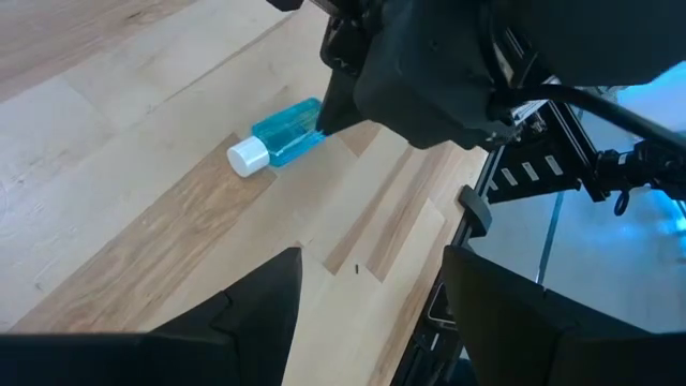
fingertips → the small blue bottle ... 16.8 cm
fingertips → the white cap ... 15.5 cm
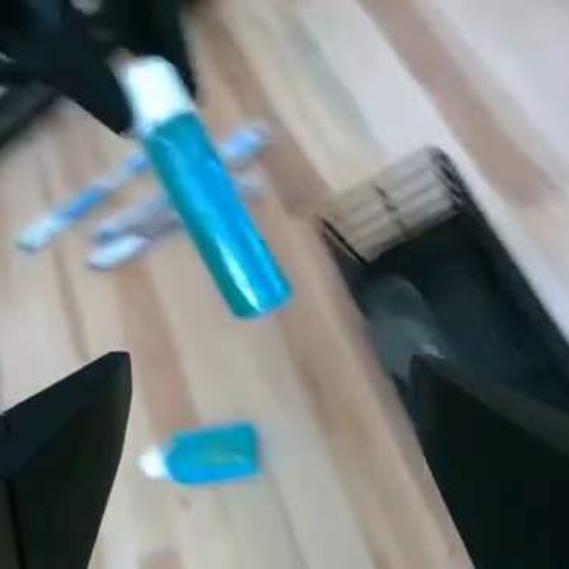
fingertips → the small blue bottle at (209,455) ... 28.2 cm
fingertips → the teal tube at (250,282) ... 5.8 cm
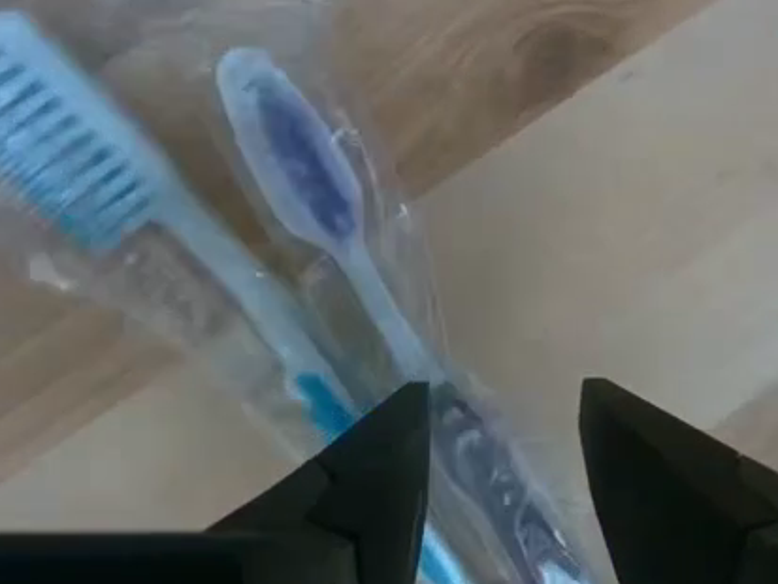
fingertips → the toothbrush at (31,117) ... 8.5 cm
